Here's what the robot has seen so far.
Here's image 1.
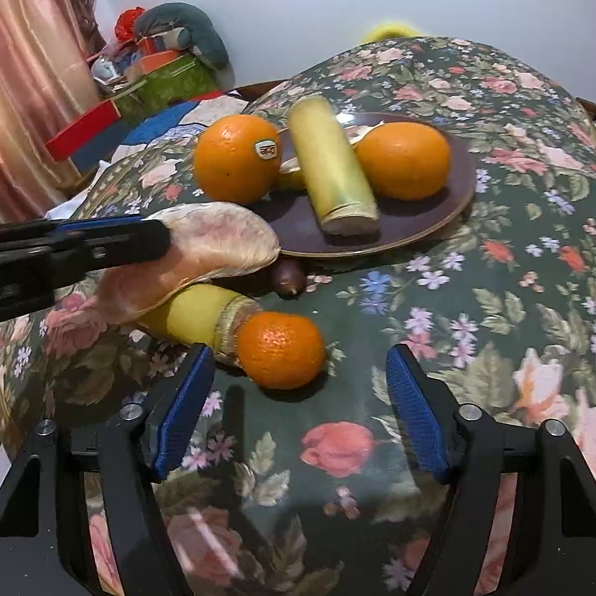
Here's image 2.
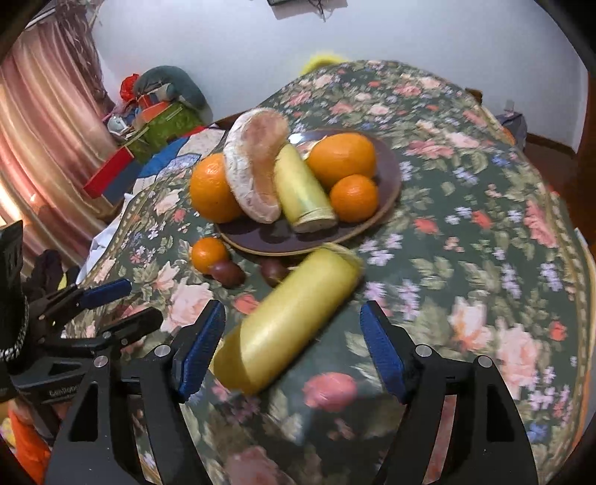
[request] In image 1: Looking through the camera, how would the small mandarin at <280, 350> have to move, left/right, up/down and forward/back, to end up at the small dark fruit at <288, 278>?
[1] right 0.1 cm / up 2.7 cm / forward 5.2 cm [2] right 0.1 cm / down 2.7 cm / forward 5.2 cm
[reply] 1
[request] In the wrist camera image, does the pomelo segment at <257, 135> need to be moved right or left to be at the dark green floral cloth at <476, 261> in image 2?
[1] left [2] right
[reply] 2
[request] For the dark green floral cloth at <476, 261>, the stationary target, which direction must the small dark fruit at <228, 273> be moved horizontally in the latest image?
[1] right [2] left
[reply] 1
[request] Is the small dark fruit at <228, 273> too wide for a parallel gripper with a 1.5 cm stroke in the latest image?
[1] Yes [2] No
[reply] 1
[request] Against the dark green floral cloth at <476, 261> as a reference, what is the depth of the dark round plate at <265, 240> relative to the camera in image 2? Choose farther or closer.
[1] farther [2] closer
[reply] 1
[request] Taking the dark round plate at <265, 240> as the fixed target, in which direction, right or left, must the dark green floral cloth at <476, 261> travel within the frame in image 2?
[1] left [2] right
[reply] 1
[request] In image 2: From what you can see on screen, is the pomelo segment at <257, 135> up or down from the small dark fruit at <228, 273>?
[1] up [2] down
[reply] 1
